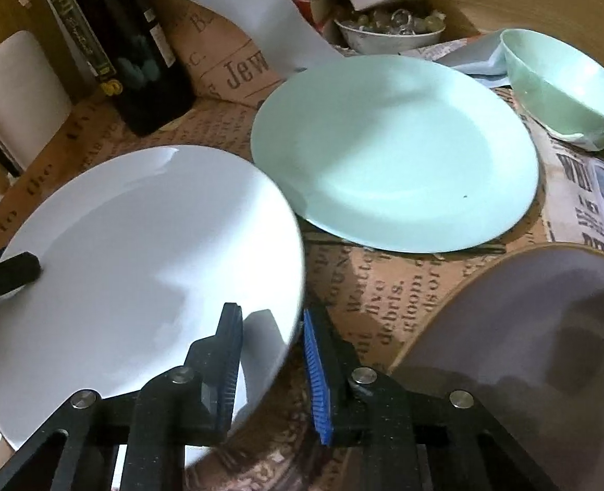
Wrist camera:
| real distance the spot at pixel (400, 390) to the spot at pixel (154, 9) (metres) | 0.30 |
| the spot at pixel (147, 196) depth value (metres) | 0.18 |
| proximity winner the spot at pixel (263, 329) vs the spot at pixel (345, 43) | spot at pixel (263, 329) |
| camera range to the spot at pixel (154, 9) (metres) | 0.19 |
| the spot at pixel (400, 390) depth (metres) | 0.07 |
